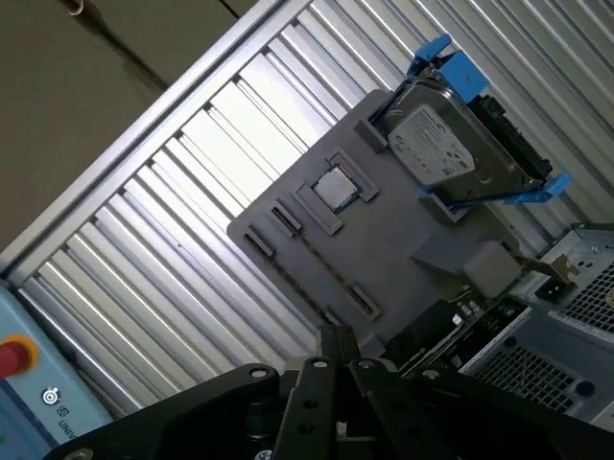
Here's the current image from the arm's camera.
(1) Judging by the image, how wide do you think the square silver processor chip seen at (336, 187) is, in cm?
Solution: I'd estimate 3.5 centimetres.
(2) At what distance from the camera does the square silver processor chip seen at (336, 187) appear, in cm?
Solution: 35.9 centimetres, roughly.
